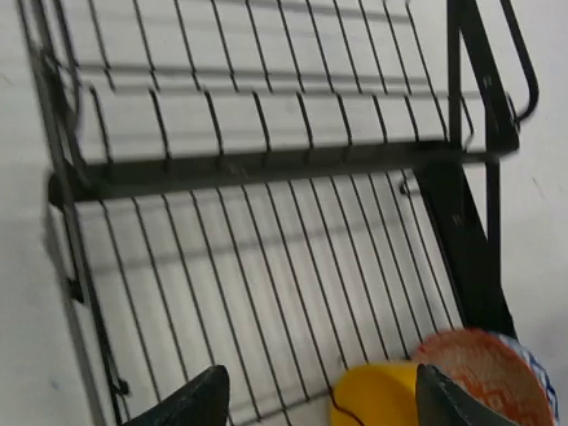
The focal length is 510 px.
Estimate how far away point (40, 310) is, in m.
0.280
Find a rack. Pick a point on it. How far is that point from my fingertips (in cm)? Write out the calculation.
Where the fingertips would meet: at (323, 369), depth: about 14.8 cm
Rack: at (263, 136), depth: about 37.6 cm
Forward = object depth - fingertip depth = 37.6 - 14.8 = 22.8 cm
Right of the fingertips: about -5.8 cm
Down from the fingertips: about -13.6 cm
Total distance = sqrt(forward^2 + right^2 + down^2) = sqrt(22.8^2 + (-5.8)^2 + (-13.6)^2) = 27.2 cm
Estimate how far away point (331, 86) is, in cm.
41.9
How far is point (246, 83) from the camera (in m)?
0.376
